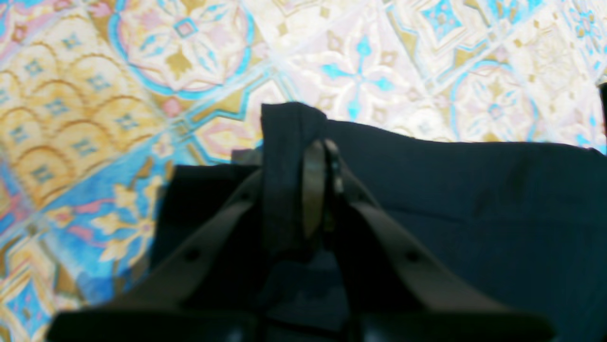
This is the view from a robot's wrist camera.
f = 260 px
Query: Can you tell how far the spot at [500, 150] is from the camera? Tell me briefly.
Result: Roughly 20.1 centimeters.
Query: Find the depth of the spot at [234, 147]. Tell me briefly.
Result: 17.5 centimeters, roughly.
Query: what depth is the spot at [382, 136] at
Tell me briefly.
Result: I'd say 18.5 centimeters.
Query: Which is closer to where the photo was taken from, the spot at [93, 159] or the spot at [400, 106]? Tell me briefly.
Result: The spot at [93, 159], it seems.
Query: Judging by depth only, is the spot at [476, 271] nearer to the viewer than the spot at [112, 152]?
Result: no
